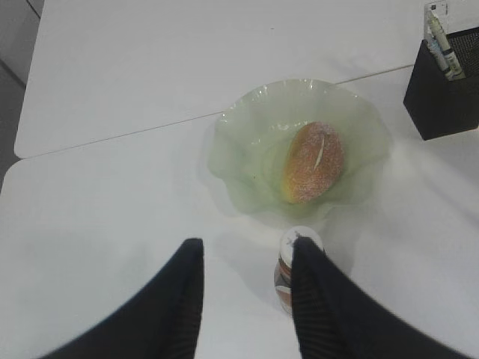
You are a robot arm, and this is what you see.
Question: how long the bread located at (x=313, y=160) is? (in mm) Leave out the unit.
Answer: 102

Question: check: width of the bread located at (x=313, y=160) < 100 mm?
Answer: Yep.

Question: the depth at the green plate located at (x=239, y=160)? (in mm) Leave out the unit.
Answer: 498

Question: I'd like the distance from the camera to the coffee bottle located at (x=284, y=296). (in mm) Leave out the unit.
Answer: 331

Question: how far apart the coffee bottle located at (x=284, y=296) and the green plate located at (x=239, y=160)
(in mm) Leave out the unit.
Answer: 213

